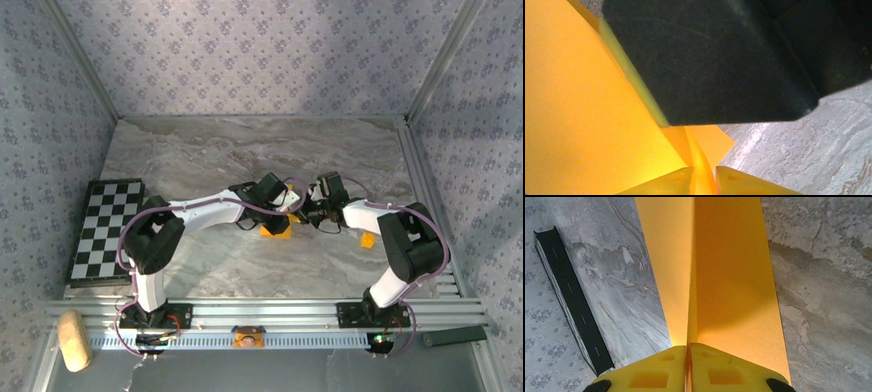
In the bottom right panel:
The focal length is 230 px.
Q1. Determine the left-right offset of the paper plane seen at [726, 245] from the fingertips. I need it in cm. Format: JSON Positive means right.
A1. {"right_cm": 1.8}

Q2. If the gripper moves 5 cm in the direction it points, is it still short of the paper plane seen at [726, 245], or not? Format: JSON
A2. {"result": false}

